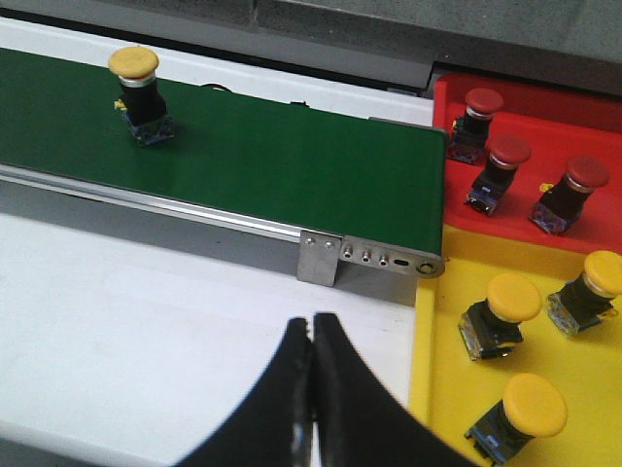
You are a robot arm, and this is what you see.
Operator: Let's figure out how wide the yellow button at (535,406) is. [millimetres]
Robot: about 36 mm
